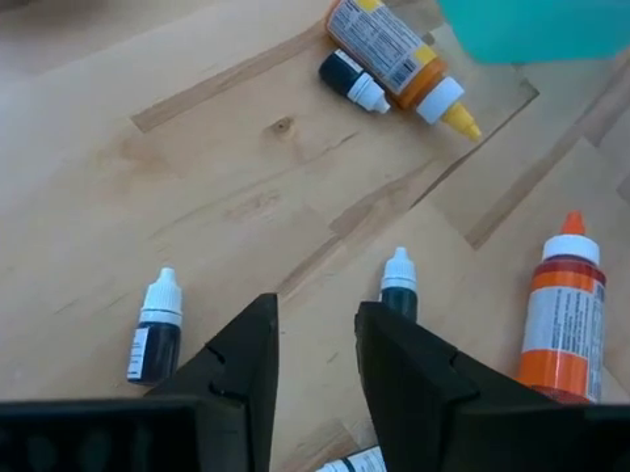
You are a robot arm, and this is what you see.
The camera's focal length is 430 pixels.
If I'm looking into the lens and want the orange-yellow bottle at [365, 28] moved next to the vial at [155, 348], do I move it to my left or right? right
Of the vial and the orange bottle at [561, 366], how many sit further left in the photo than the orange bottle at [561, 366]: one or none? one
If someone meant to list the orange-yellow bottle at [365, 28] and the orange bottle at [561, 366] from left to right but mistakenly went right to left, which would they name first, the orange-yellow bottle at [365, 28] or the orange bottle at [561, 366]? the orange bottle
